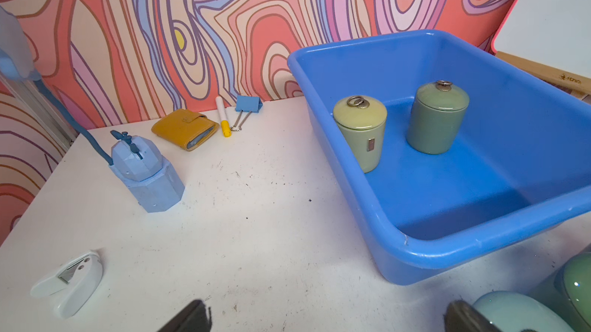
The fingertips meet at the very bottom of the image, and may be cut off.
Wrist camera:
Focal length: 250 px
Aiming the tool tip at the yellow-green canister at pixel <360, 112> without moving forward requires 0.048 m to the right and 0.001 m up.
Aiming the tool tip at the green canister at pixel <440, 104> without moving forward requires 0.171 m to the right and 0.004 m up.
